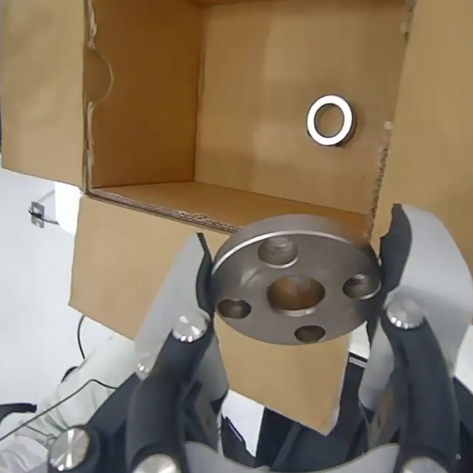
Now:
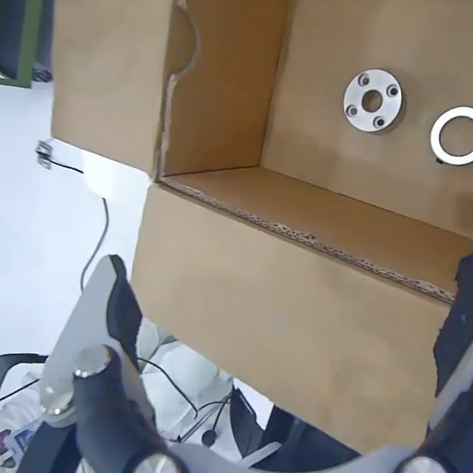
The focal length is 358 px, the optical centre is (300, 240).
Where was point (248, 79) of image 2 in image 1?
[171, 106]
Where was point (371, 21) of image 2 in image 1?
[265, 44]
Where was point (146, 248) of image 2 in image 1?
[82, 258]
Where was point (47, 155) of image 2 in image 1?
[40, 214]
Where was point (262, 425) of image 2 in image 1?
[251, 452]
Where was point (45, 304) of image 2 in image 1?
[45, 361]
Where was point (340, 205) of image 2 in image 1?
[255, 200]
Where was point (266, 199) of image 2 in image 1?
[182, 198]
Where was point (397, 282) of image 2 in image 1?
hidden
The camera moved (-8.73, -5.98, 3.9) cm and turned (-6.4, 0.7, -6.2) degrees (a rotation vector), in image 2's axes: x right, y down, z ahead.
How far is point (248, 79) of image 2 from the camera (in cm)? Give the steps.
In image 1: (171, 106)
Lens distortion: small
Corrected for the turn = (171, 106) rotated by (6.4, -0.7, 6.2) degrees = (177, 43)
Shift in x = 177 - 248 = -71 px
Pixels from centre = 177 - 300 = -123 px
Depth = (focal length * move right - pixels from centre * move ahead) / shift = (358 * (-8.73) - (-123) * 3.9) / (-71) = (-3125.34 - (-479.7)) / (-71) = -2645.64 / (-71) = 37.3 cm
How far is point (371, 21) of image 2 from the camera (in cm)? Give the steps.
In image 1: (265, 44)
Lens distortion: too large to triangulate
Estimated depth ≈ 33.8 cm
